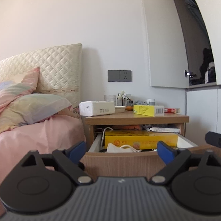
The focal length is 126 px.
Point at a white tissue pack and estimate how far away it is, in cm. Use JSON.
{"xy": [97, 108], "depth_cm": 49.3}
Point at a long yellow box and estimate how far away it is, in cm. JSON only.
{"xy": [140, 138], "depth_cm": 43.3}
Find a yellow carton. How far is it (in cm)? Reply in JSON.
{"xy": [148, 110], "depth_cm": 48.8}
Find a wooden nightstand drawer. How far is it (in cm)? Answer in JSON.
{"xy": [122, 161], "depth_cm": 20.3}
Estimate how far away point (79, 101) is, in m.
0.775
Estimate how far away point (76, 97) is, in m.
0.751
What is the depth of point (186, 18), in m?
0.868
